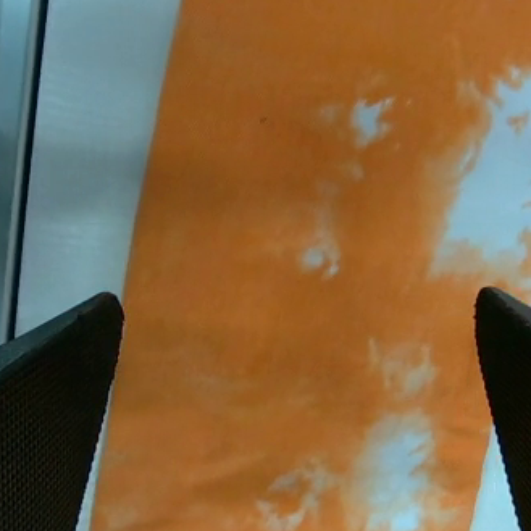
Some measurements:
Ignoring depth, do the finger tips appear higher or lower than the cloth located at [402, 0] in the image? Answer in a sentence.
The finger tips are lower in the image.
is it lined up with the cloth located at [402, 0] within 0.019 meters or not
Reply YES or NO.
NO.
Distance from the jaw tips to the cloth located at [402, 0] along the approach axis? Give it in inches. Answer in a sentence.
Along the gripper's pointing direction, the cloth located at [402, 0] lies ahead of the fingertips by 4.0 inches.
